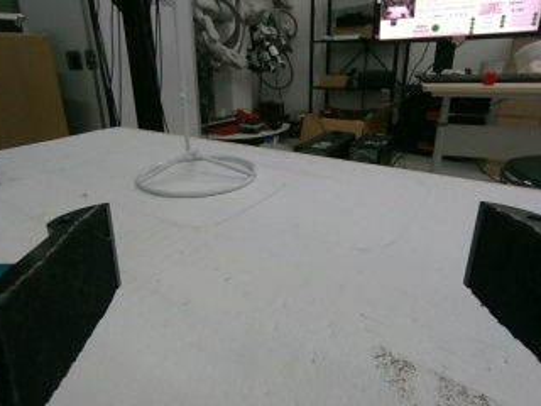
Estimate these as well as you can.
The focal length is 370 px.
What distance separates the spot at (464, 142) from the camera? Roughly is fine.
around 1768 millimeters
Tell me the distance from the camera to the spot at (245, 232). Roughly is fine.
around 291 millimeters
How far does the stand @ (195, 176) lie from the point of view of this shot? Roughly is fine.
around 425 millimeters
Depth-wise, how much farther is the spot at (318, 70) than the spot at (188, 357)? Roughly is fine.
around 2850 millimeters
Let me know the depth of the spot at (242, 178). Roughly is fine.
around 414 millimeters
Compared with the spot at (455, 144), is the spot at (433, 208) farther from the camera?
no
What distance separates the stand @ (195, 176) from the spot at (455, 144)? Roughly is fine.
around 1684 millimeters
